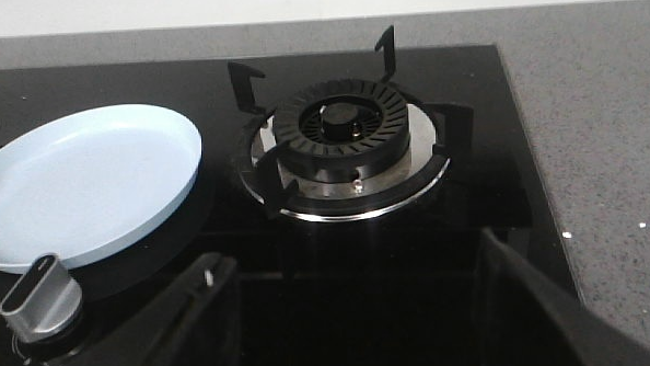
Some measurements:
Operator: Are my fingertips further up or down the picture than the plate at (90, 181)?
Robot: down
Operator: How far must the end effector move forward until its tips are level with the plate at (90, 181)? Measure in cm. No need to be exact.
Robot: 30
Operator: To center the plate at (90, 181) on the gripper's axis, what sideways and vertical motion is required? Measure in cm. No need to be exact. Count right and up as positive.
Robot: (-21, -11)
